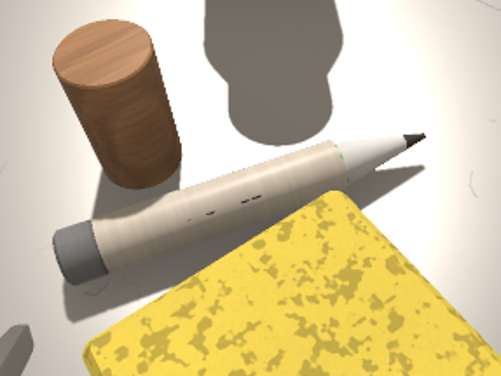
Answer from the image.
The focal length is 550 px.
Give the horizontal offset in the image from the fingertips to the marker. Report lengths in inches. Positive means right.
-0.7
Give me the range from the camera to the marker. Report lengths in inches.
5.4
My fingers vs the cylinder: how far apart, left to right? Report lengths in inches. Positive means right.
-1.6
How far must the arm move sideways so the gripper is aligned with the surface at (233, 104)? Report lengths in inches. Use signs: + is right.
-0.6
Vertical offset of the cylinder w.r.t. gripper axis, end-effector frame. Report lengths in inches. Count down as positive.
-1.2
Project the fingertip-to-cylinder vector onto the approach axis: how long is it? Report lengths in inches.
1.7
